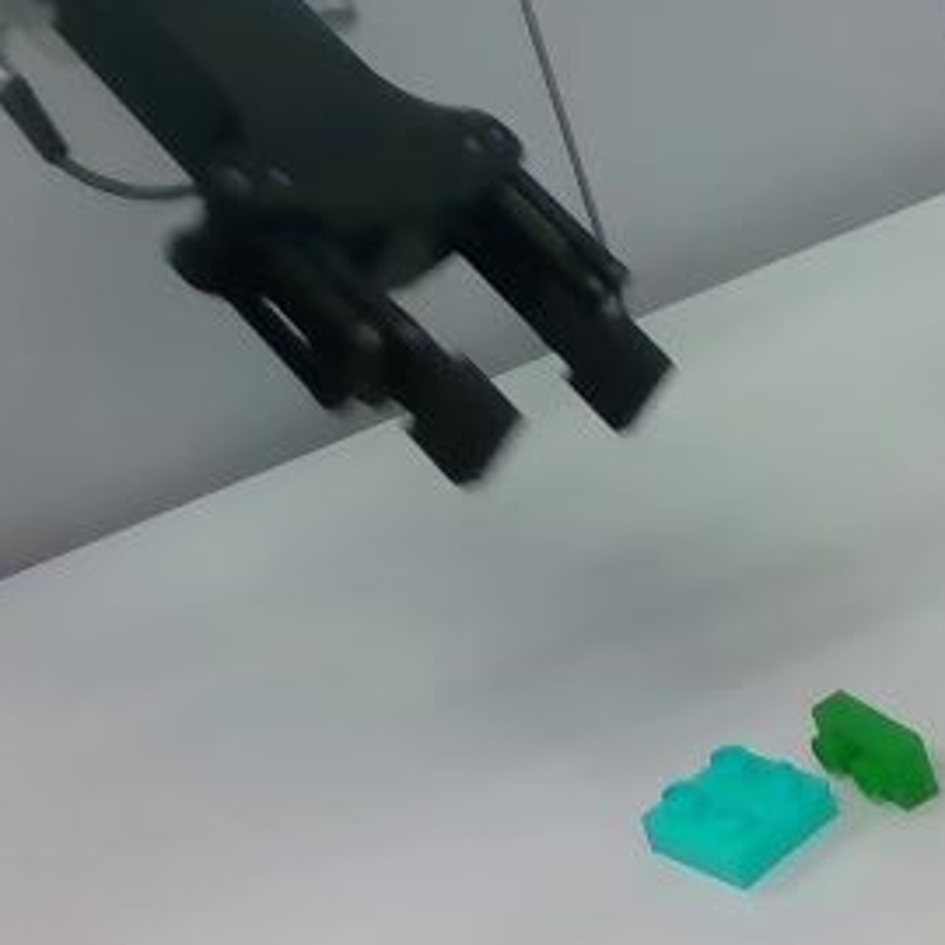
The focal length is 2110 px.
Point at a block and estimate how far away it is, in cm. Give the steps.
Position in the image: (750, 806)
Edges: (681, 860), (794, 766)
Apparent span = sqrt((794 - 681)^2 + (860 - 766)^2) = 147 px
True span: about 3.5 cm
Depth = focal length * true span / apparent span = 2110 * 3.5 / 147 = 50.2 cm
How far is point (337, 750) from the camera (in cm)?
59.6
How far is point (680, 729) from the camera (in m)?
0.546
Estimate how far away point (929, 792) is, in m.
0.483
